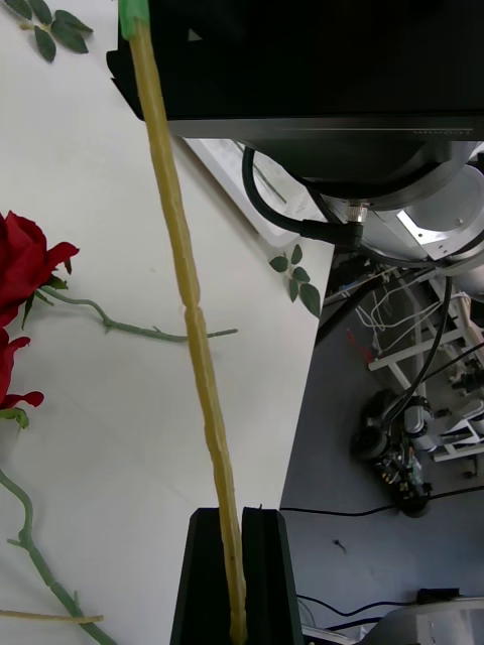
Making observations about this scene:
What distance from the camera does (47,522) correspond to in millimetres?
275

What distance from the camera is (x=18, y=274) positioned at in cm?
27.2

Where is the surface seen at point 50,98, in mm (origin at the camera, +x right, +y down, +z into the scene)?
(-221, -263, 458)

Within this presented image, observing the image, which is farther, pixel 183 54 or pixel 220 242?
pixel 220 242

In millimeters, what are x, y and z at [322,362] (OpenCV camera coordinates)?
(484, 233, 2329)

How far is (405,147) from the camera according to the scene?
0.366ft

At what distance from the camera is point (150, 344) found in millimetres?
415

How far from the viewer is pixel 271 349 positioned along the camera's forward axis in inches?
23.24

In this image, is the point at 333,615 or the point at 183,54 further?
the point at 333,615

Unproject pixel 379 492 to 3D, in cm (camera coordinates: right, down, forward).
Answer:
(78.2, 95.1, 219.8)

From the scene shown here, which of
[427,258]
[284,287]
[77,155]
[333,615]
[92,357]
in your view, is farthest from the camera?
[333,615]

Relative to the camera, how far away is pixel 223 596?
84 mm

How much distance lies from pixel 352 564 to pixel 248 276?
1.69 m

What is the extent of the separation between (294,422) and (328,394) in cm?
173.3

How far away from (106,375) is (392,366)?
2.72m

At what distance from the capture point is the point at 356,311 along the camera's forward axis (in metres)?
3.09

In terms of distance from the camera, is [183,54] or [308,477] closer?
[183,54]

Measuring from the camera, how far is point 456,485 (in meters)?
3.17

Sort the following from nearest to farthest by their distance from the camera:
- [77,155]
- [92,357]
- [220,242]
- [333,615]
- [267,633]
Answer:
1. [267,633]
2. [92,357]
3. [77,155]
4. [220,242]
5. [333,615]

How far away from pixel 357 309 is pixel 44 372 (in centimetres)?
300.7

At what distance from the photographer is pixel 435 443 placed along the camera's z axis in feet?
7.30

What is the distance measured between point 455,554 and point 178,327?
3.04 m

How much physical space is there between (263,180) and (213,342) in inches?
18.50
